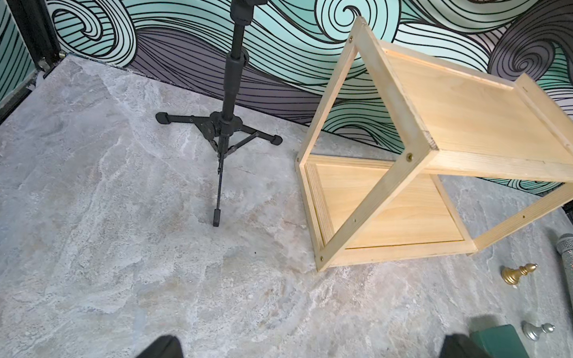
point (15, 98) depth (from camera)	17.6 in
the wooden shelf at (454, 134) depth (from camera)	9.9 in
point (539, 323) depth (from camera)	16.4 in
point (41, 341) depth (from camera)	10.1 in
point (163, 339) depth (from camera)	3.6 in
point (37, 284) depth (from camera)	11.0 in
